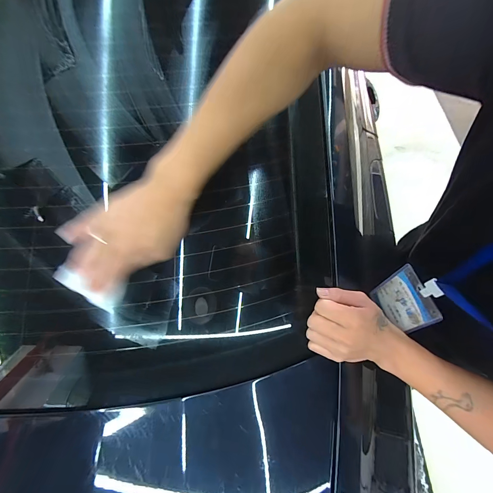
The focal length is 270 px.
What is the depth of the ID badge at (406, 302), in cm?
39.8
